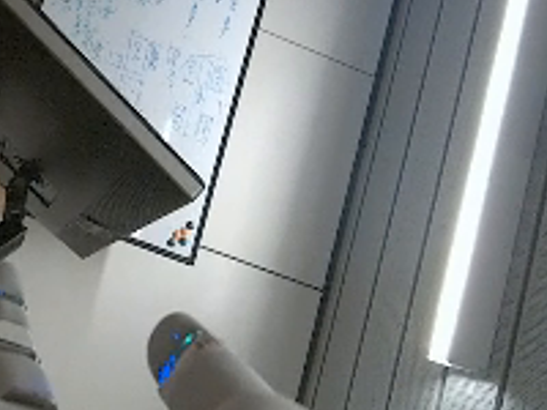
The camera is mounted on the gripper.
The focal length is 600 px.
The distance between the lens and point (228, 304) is 252 cm.
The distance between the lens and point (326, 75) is 286 cm.
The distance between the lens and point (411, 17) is 277 cm.
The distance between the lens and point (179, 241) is 222 cm.
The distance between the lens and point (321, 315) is 266 cm.
